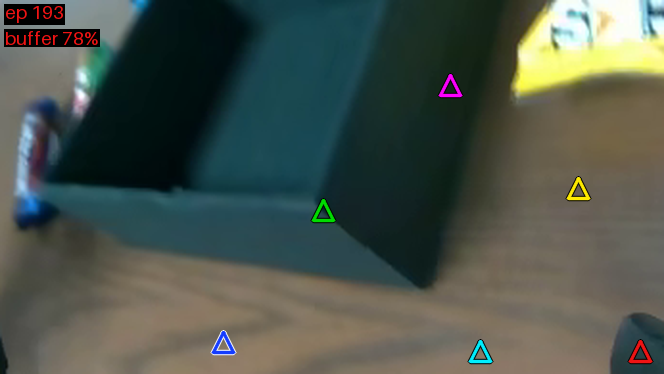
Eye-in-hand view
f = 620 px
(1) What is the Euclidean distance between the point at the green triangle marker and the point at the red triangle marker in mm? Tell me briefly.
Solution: Estimated: 123 millimetres.
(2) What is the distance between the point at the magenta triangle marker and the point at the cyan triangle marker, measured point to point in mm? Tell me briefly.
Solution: Just about 108 millimetres.
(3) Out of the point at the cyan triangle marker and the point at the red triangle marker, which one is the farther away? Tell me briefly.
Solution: Looks like the point at the cyan triangle marker.
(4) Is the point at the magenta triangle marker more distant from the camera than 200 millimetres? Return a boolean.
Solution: True
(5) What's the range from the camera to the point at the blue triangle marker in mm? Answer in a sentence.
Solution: It's roughly 306 millimetres from the lens.
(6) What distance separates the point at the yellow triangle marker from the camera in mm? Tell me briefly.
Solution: Roughly 243 millimetres from the viewpoint.
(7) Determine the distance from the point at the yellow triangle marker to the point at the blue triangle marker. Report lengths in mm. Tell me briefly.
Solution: 176 millimetres
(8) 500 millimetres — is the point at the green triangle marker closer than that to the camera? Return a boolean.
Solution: True
